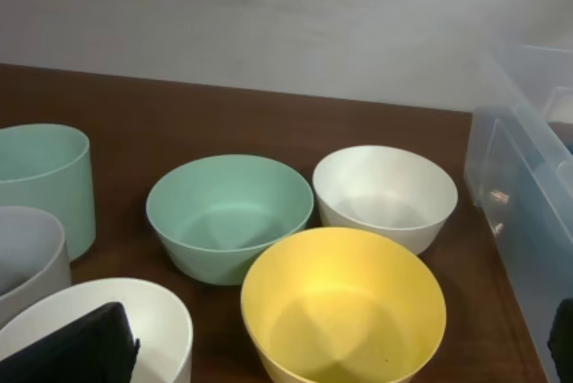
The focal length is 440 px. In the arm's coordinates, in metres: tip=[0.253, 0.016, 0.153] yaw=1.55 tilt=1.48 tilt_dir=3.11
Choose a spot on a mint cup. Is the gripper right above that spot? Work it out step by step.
Mint cup: at (19, 167)
Going straight down, the gripper lands: below the image
Gap right in the image ≈ -0.225 m
Gap up in the image ≈ 0.202 m
Image right, in the arm's axes = (cos(yaw), sin(yaw)) = (cos(1.55), sin(1.55)) = (0.021, 1.000)
Image up, in the arm's axes = (-sin(yaw), cos(yaw)) = (-1.000, 0.021)
Move = gap right * image right + gap up * image up = -0.225 * (0.021, 1.000) + 0.202 * (-1.000, 0.021) = (-0.207, -0.221) m
Goal = tip + move = (0.253, 0.016) + (-0.207, -0.221) = (0.046, -0.205) m
Length of the move = sqrt((-0.207)^2 + (-0.221)^2) = 0.303 m
Lined up (within 0.02 m)? 0.303 >= 0.02, so no
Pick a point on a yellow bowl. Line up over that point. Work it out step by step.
Yellow bowl: at (341, 294)
Going straight down, the gripper lands: below the image
Gap right in the image ≈ 0.012 m
Gap up in the image ≈ 0.153 m
Image right, in the arm's axes = (cos(yaw), sin(yaw)) = (cos(1.55), sin(1.55)) = (0.021, 1.000)
Image up, in the arm's axes = (-sin(yaw), cos(yaw)) = (-1.000, 0.021)
Move = gap right * image right + gap up * image up = 0.012 * (0.021, 1.000) + 0.153 * (-1.000, 0.021) = (-0.153, 0.015) m
Goal = tip + move = (0.253, 0.016) + (-0.153, 0.015) = (0.100, 0.031) m
Length of the move = sqrt((-0.153)^2 + 0.015^2) = 0.154 m
Already lined up (within 0.02 m)? 0.154 >= 0.02, so no
